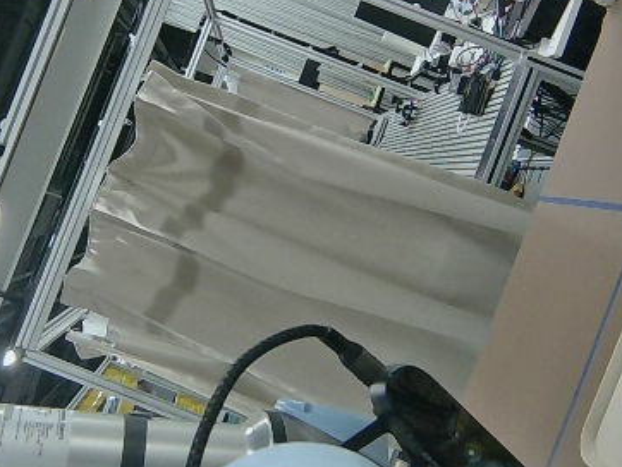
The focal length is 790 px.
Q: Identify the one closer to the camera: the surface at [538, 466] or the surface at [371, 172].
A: the surface at [538, 466]
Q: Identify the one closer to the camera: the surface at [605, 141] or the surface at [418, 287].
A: the surface at [605, 141]
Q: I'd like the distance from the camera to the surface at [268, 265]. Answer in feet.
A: roughly 6.5 feet
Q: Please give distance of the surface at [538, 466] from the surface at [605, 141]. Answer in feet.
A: roughly 1.6 feet
